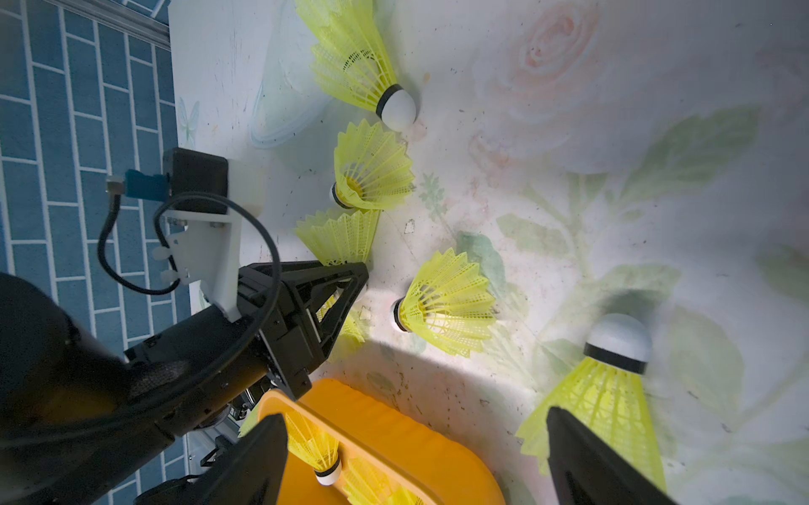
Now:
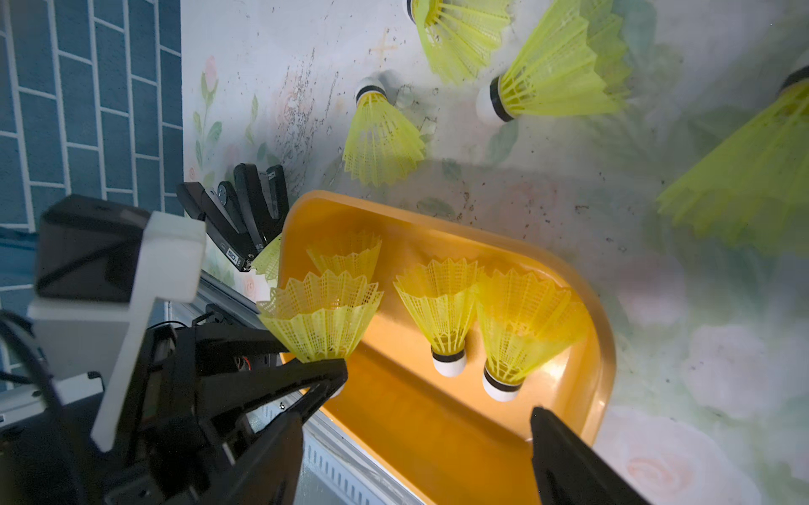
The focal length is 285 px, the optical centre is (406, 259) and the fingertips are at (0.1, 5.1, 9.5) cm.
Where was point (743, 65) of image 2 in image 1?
[566, 310]
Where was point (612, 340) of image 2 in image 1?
out of view
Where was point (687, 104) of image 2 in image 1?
[537, 332]
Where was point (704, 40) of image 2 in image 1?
[537, 286]
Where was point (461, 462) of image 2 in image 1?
out of view
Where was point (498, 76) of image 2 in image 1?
[406, 286]
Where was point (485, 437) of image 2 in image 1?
out of view
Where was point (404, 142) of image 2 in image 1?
[350, 322]
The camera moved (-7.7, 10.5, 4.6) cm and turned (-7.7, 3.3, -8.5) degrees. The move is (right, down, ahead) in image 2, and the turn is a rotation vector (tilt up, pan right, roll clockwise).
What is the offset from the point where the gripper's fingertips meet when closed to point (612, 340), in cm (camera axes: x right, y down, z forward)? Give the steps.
In image 1: out of view, so can't triangulate
Depth by eye ≈ 12.1 cm
Right of the camera ≈ 8.8 cm
Down from the camera ≈ 3.2 cm
Offset = (right, down, depth) - fingertips = (8.8, 3.2, 12.1) - (0.1, 5.1, 9.5) = (8.7, -1.9, 2.6) cm
Would the fingertips close on that exact spot? no
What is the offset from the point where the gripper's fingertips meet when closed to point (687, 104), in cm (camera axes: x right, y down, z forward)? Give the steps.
In image 1: (537, 332)
Lens distortion: small, but non-square pixels can throw off triangulation
Depth by eye ≈ 14.8 cm
Right of the camera ≈ 14.7 cm
Down from the camera ≈ -7.6 cm
Offset = (right, down, depth) - fingertips = (14.7, -7.6, 14.8) - (0.1, 5.1, 9.5) = (14.6, -12.7, 5.3) cm
Would the fingertips close on that exact spot? no
